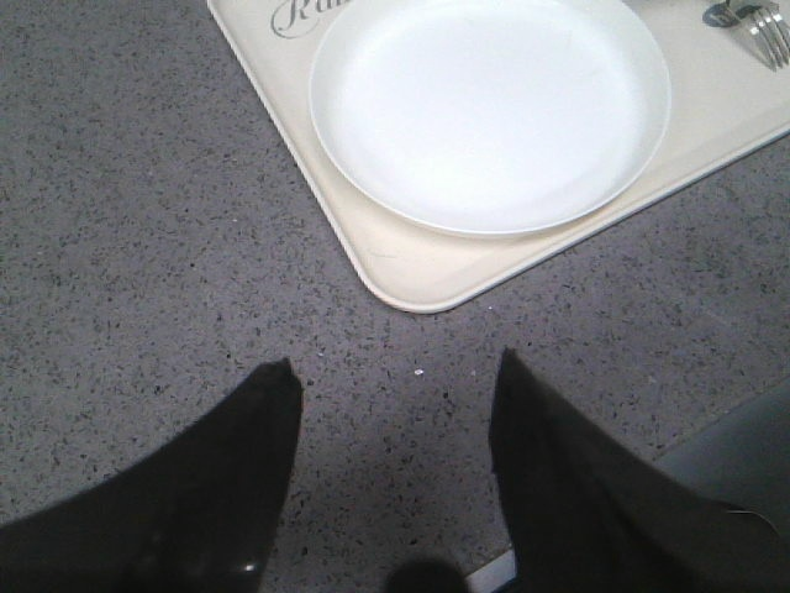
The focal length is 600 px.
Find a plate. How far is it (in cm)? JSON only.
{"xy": [486, 117], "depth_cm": 32.7}
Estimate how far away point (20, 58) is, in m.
0.37
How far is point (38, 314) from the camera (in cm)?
29.2
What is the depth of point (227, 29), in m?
0.36
